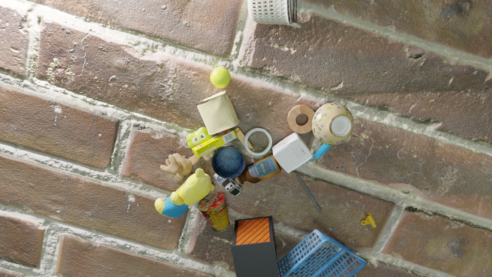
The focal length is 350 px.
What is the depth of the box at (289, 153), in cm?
119.5
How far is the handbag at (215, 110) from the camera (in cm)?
114.8
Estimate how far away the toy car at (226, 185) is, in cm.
123.5
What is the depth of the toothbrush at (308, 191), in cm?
125.0
